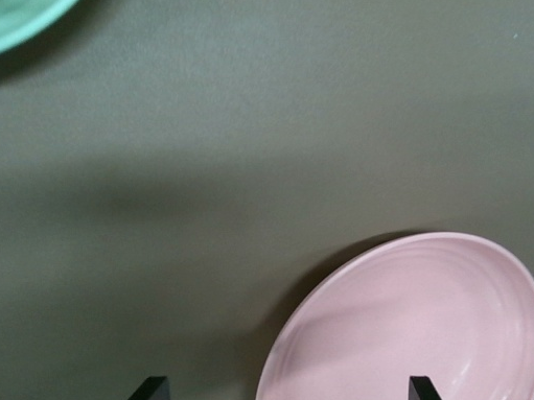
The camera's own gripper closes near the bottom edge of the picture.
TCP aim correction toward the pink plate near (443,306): 92 millimeters to the right, 6 millimeters up
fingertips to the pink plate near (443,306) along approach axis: 96 millimeters
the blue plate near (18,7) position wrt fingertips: 97 millimeters to the left, 145 millimeters up, 6 millimeters back
